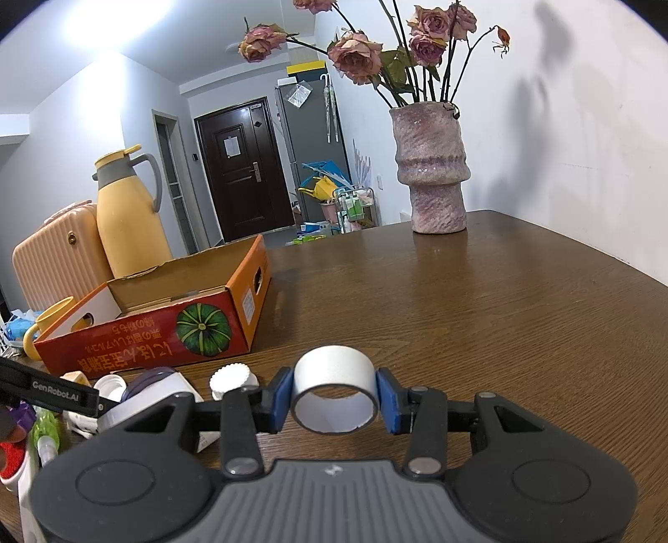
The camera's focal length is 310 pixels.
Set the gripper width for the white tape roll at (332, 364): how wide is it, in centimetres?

3 cm

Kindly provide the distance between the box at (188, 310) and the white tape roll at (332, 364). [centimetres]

20 cm

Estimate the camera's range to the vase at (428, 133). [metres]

0.45 m

